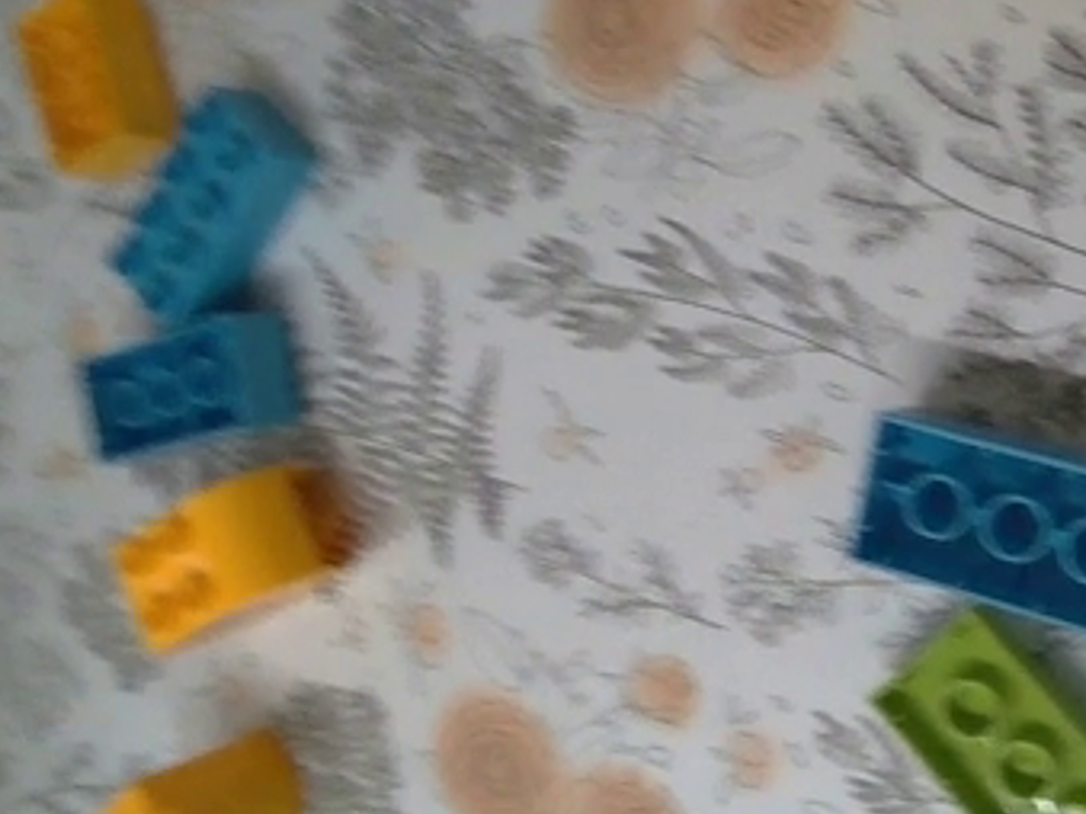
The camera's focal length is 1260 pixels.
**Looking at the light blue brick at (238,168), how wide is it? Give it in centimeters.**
Approximately 3.2 centimeters.

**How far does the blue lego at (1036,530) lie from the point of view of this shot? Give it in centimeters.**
I'd estimate 24.1 centimeters.

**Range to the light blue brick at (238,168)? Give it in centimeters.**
I'd say 32.5 centimeters.

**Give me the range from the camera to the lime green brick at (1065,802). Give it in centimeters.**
Roughly 25.3 centimeters from the viewpoint.

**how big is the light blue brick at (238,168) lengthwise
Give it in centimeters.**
6.6 centimeters, roughly.

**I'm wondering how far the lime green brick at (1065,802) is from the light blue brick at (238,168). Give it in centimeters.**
Best guess: 25.3 centimeters.

